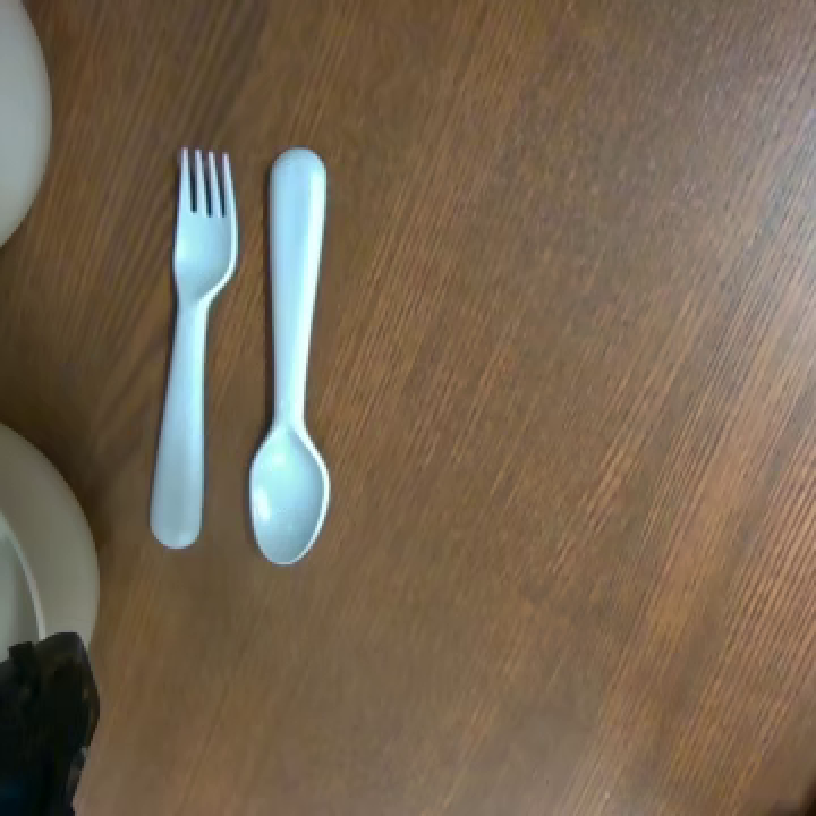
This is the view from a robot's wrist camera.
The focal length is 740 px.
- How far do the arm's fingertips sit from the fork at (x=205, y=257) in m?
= 0.234
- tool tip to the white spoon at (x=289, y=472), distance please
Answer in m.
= 0.210
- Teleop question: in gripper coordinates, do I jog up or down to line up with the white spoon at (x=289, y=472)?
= down
